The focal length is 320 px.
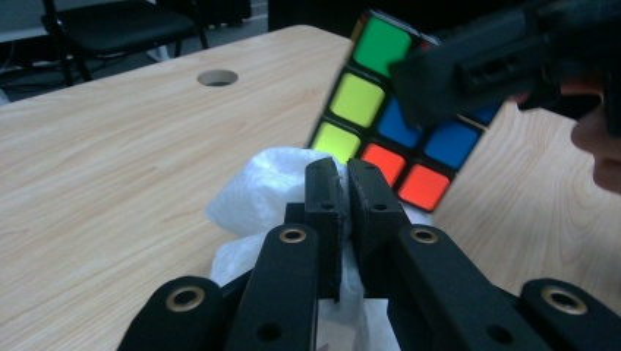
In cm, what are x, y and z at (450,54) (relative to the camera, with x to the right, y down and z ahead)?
(4.2, -3.6, 9.5)

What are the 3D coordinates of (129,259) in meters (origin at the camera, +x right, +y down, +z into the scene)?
(-0.115, 0.053, 0.200)

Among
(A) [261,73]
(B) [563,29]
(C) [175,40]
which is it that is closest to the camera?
(B) [563,29]

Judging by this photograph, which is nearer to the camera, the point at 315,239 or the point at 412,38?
the point at 315,239

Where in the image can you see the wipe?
(264, 183)

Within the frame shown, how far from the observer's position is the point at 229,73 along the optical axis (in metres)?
0.409

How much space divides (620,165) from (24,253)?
325 millimetres

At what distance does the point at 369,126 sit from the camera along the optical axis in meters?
0.113

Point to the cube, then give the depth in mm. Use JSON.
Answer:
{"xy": [381, 103], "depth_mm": 110}

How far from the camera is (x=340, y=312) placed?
0.082m

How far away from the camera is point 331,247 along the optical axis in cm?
7.7

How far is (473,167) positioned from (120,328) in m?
0.296

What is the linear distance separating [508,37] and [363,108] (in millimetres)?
47

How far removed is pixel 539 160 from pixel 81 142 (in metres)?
0.433

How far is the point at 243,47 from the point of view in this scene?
47.3 cm

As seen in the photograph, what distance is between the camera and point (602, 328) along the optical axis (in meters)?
0.049

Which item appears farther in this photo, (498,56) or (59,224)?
(59,224)

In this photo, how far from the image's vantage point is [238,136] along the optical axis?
30.6 cm

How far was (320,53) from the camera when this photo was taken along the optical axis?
47.5 cm
